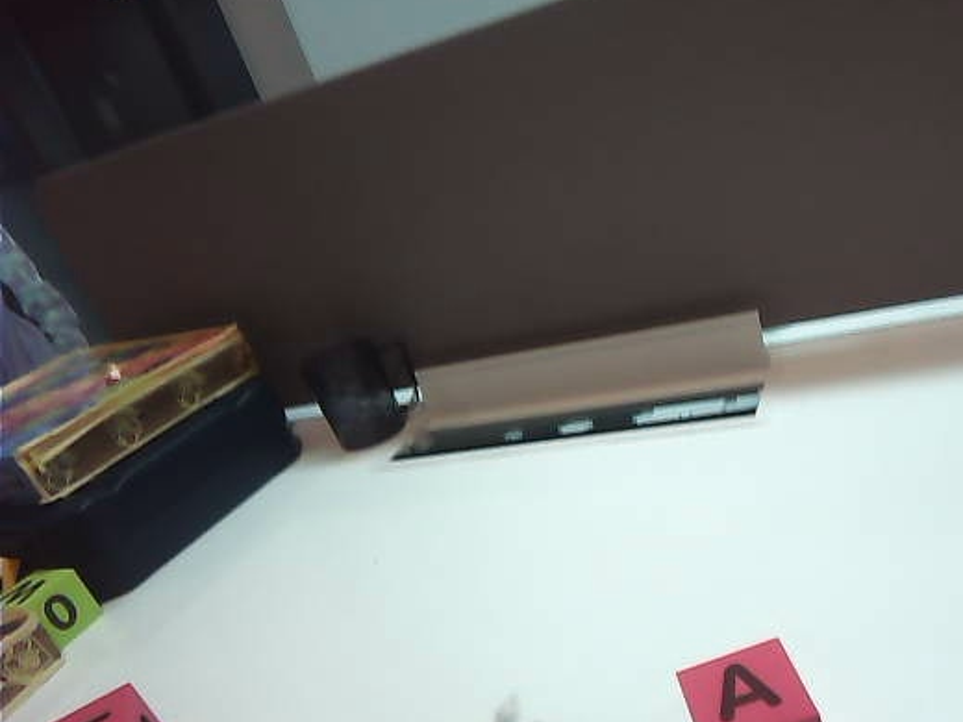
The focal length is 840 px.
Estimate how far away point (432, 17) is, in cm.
138.2
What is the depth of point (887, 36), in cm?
62.8
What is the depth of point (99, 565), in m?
0.748
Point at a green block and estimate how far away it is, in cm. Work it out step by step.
Pixel: (56, 597)
Edge pixels: (27, 576), (78, 634)
Span in pixels = sqrt((78 - 27)^2 + (634 - 576)^2) = 77 px
Actual span: about 6.3 cm
Distance from the camera = focal length * actual span / span in pixels = 840 * 6.3 / 77 = 68.7 cm
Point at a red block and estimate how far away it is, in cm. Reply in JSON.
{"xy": [754, 717], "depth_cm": 34.6}
